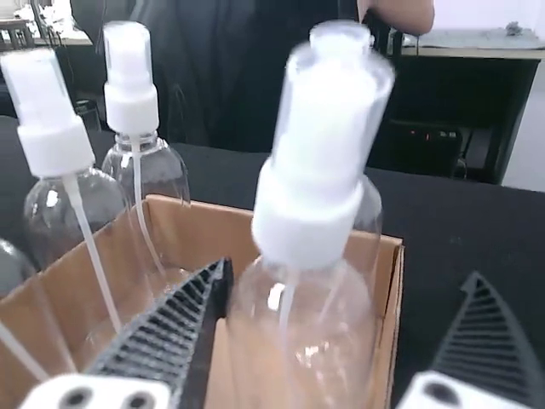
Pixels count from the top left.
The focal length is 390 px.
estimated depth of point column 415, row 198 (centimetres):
29.7
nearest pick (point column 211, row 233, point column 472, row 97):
point column 211, row 233
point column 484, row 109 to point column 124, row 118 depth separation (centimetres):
110.2
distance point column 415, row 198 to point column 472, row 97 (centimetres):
114.9
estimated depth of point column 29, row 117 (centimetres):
13.0
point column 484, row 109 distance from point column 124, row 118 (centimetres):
136.7
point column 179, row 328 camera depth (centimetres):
9.4
